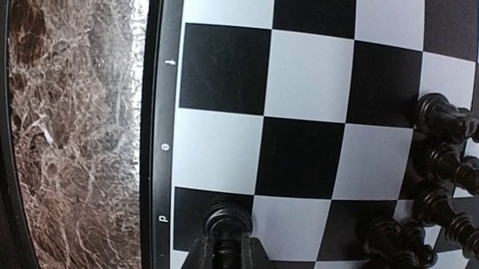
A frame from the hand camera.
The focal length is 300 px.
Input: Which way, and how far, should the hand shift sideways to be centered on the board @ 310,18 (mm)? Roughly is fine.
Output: 30 mm right.
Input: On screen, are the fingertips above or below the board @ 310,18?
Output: Below.
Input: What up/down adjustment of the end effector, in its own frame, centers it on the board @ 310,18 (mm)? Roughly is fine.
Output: 69 mm up.
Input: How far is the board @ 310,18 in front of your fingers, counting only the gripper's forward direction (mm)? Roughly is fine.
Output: Approx. 43 mm.
